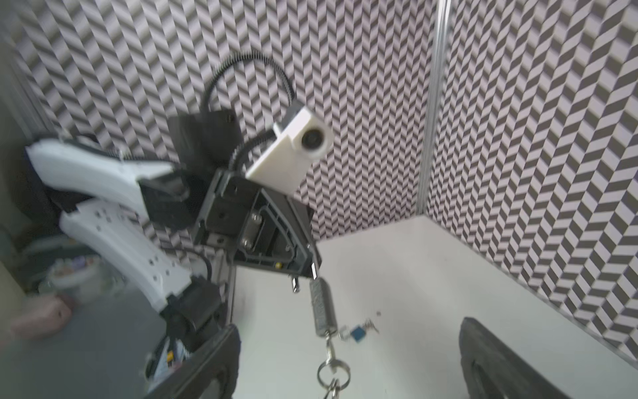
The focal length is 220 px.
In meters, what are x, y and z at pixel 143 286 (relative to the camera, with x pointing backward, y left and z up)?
(-0.367, 0.334, -0.118)

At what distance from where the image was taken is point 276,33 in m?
0.55

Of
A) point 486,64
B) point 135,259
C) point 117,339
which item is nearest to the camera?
point 135,259

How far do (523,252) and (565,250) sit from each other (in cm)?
9.4

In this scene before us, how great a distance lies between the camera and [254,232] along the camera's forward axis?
0.628 ft

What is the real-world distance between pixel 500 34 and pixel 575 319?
649 mm

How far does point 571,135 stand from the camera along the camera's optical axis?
448 millimetres

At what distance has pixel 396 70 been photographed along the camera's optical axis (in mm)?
685

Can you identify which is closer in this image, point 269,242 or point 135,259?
point 269,242

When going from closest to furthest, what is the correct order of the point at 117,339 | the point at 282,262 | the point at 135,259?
the point at 282,262, the point at 135,259, the point at 117,339

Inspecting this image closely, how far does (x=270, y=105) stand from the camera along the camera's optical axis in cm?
61.1

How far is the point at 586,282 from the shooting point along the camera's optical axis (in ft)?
1.51

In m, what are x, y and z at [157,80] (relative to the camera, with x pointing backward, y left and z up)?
(-0.517, 0.435, 0.288)

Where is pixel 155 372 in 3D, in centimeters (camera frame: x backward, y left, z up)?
(-41.8, 35.9, -28.7)

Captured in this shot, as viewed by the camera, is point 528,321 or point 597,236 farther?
point 528,321

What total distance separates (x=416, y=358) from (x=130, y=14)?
88.0 cm

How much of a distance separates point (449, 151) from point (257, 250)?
759mm

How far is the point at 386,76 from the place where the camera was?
0.68m

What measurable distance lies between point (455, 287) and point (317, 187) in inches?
19.50

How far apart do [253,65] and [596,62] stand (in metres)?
0.71

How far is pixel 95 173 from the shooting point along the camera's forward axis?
0.943 feet

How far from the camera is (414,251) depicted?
0.73 m

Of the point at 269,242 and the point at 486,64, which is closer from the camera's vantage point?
the point at 269,242
